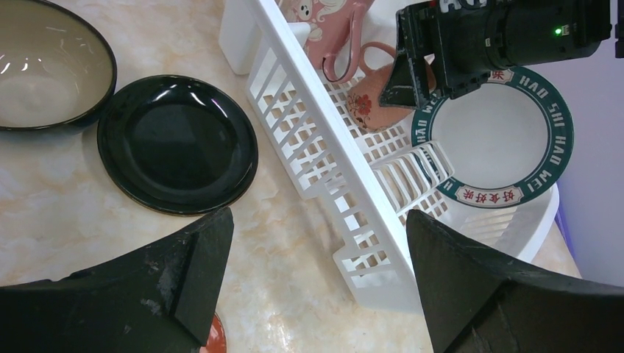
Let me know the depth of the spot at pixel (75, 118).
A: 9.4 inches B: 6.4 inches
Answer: A
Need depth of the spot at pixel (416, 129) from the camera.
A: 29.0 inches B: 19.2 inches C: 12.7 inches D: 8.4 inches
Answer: B
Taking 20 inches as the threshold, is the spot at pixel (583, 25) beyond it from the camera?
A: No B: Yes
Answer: A
